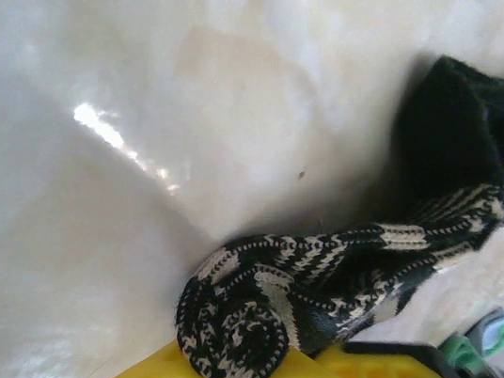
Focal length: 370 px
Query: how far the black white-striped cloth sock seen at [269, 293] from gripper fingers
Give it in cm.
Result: roughly 2.3cm
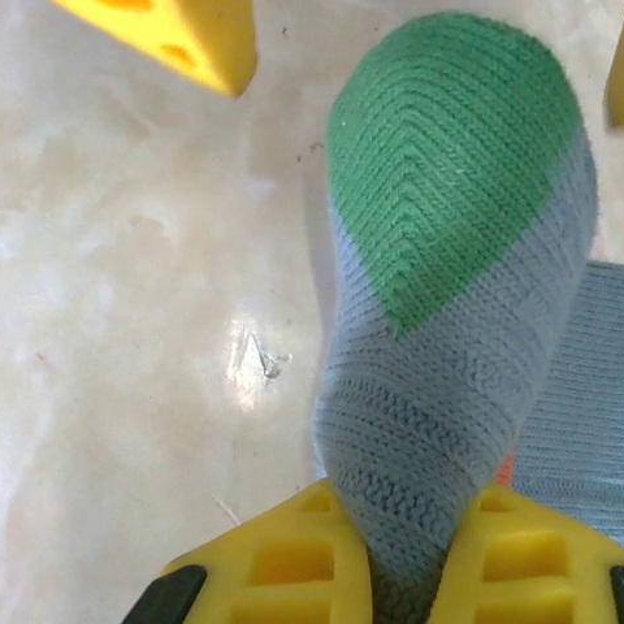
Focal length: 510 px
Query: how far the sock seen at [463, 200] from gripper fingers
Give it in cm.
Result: roughly 5.7cm
